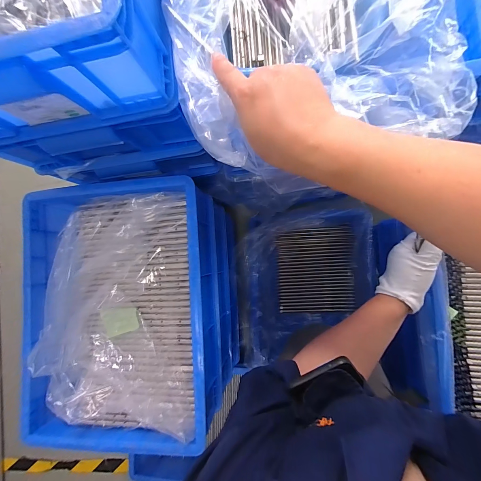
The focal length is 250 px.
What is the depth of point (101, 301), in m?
0.361
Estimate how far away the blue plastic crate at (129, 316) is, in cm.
42.3
